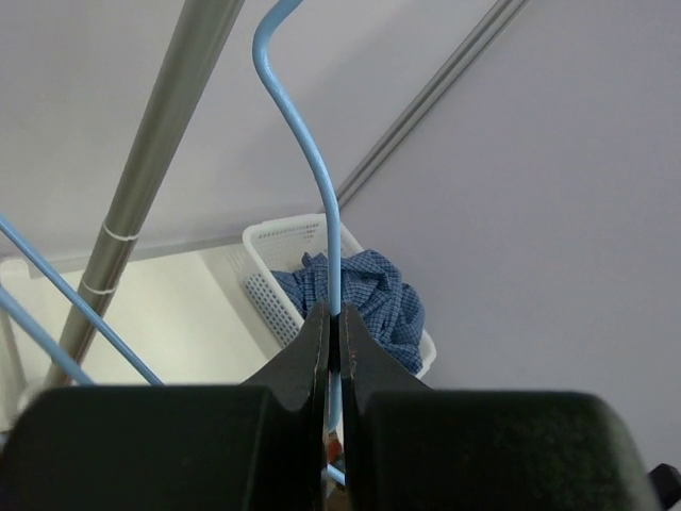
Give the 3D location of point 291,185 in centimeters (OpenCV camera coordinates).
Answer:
(-9.6, -13.8, 77.9)

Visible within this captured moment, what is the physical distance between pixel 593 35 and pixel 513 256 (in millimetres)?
364

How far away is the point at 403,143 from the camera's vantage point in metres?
0.835

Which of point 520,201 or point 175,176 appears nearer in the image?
point 175,176

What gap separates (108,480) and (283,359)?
0.063m

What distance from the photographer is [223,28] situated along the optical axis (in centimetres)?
16.8

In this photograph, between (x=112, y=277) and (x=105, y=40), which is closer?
(x=112, y=277)

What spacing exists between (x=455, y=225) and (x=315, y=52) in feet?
1.384

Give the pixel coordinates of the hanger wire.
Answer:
[316, 176]

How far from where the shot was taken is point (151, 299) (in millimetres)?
600

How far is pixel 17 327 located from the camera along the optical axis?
455 millimetres

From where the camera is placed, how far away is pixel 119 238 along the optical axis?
0.823ft

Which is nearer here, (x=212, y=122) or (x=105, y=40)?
(x=105, y=40)

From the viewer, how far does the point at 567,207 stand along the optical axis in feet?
2.236

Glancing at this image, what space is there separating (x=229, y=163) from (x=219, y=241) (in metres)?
0.192

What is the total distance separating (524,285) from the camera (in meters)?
0.744

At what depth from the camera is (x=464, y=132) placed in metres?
0.761

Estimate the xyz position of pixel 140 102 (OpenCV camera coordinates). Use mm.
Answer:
(-211, -164, 431)
